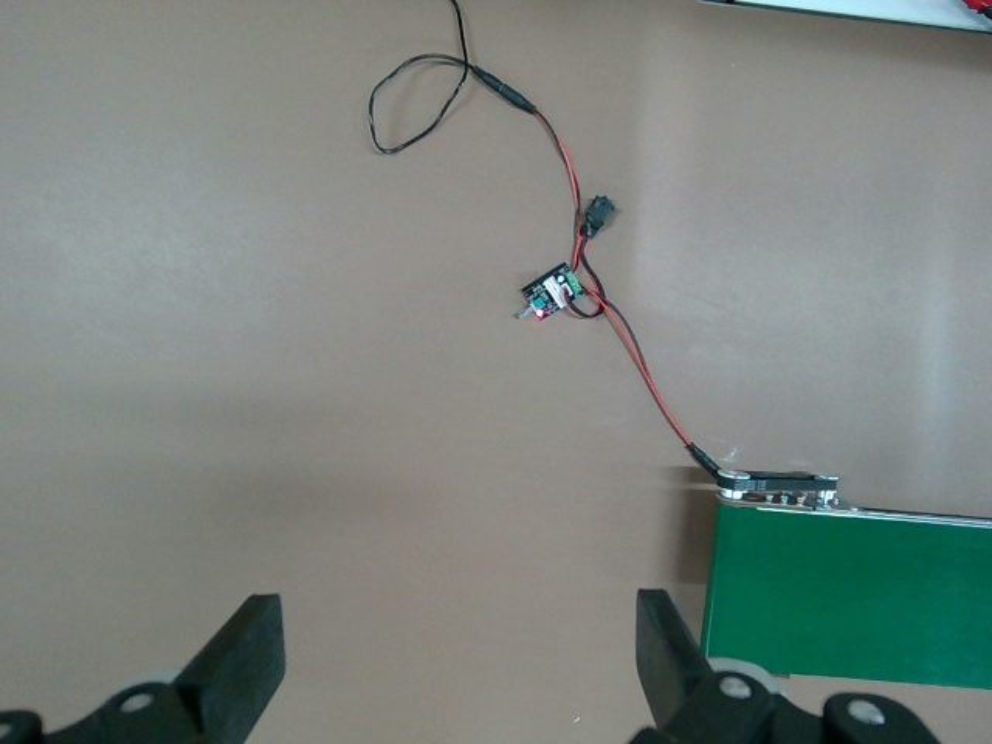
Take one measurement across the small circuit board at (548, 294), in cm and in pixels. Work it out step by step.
True size: about 6.3 cm
Endpoints: (518, 315), (573, 278)
Apparent size = sqrt((573 - 518)^2 + (315 - 278)^2) = 66 px
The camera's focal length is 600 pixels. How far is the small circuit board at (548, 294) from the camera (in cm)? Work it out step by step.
Depth = focal length * true size / apparent size = 600 * 6.3 / 66 = 57.3 cm
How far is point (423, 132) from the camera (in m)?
0.56
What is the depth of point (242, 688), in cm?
12.7
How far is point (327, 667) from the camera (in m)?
0.60
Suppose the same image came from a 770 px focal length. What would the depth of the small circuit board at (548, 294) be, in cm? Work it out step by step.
Depth = focal length * true size / apparent size = 770 * 6.3 / 66 = 73.5 cm
